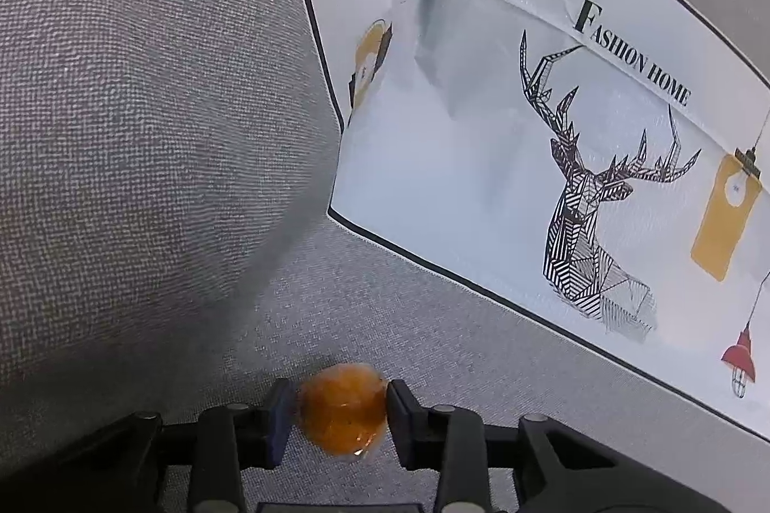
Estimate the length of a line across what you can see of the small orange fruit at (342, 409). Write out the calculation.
True span ≈ 3.6 cm
Endpoints: (342, 363), (342, 455)
Apparent span = 455 - 363 = 92 px
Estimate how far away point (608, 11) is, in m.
0.22
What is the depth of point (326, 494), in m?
0.17
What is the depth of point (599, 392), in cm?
23.0
